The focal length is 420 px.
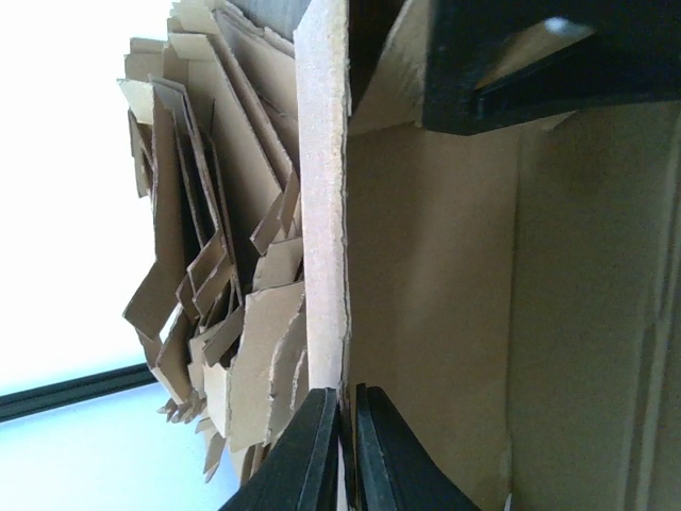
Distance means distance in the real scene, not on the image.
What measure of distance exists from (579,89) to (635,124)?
0.06 m

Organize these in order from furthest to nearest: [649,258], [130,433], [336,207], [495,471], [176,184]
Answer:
[130,433]
[176,184]
[495,471]
[649,258]
[336,207]

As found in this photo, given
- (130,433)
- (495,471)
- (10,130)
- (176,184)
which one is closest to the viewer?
(495,471)

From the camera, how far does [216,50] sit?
0.36 metres

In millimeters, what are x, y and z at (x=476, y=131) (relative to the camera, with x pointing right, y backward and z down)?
(35, -109, -34)

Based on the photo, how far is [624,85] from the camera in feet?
0.24

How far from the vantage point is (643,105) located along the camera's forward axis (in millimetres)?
122

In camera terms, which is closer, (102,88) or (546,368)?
(546,368)

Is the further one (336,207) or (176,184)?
(176,184)

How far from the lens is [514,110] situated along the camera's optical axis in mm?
93

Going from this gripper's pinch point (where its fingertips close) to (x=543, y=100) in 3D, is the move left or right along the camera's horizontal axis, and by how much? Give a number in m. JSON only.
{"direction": "right", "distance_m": 0.041}

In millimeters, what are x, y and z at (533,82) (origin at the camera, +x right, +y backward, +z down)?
(40, -88, -38)

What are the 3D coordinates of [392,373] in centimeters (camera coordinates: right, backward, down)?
(1.7, -14.8, 4.0)

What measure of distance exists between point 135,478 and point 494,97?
71.9 centimetres

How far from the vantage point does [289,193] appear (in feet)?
0.91

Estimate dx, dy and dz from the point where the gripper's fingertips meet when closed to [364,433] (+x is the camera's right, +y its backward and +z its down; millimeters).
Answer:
(3, 24, -5)

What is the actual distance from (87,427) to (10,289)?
25.6cm

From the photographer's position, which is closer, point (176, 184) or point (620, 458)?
point (620, 458)

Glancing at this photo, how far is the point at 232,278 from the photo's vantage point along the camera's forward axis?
1.006 feet

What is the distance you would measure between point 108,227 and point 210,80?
0.892 feet

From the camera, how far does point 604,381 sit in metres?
0.14

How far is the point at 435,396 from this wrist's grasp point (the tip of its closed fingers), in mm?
77

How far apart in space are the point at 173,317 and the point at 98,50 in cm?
32.8

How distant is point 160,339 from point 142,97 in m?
0.21

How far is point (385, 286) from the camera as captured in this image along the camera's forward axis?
0.14 meters

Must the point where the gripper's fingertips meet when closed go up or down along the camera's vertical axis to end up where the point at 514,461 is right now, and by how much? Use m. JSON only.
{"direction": "down", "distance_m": 0.055}

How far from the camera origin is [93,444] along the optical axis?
636 mm
